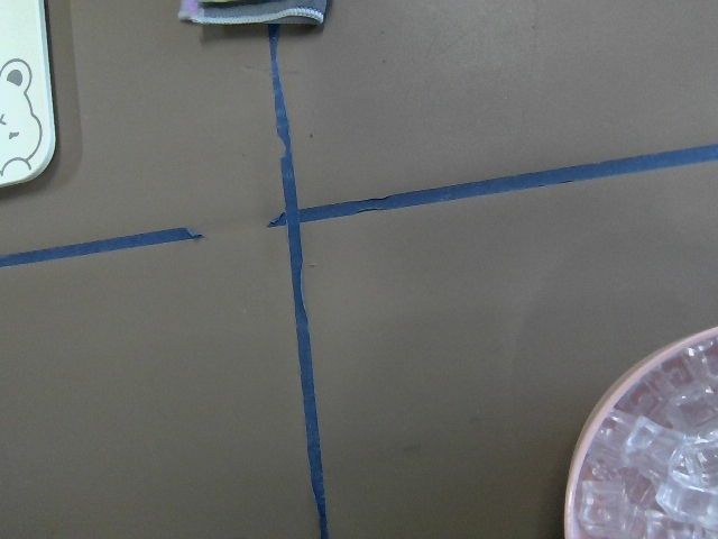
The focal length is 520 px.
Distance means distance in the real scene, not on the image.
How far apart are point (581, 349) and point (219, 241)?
26.7 centimetres

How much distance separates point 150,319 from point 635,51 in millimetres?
393

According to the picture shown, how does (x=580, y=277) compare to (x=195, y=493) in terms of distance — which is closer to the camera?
(x=580, y=277)

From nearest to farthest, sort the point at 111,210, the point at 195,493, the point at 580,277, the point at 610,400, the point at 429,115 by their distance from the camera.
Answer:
the point at 610,400 < the point at 580,277 < the point at 429,115 < the point at 195,493 < the point at 111,210

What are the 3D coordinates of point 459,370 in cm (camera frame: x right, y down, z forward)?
(6.7, 6.9, 35.2)

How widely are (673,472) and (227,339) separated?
0.294 metres

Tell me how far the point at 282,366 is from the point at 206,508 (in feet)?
0.402

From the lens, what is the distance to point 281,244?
38.4cm

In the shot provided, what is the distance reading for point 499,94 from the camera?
353 millimetres

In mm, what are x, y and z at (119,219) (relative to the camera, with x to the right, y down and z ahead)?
(-193, -39, 415)

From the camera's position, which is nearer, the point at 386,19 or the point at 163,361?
the point at 386,19

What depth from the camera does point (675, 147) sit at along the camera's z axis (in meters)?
0.327

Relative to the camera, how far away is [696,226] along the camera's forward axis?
32.3 cm

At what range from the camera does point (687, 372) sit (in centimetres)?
27.1

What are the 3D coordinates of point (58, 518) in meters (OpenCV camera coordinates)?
(-0.243, 0.202, 0.417)

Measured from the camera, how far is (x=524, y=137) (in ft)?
1.143

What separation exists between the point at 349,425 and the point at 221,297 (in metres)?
0.134

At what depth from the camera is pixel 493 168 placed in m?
0.352

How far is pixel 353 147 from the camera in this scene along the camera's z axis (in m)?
0.375

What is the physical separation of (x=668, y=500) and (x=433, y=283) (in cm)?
17.9

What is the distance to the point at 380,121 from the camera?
37.1 cm

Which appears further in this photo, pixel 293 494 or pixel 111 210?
pixel 111 210

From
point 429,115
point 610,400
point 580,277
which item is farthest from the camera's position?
point 429,115
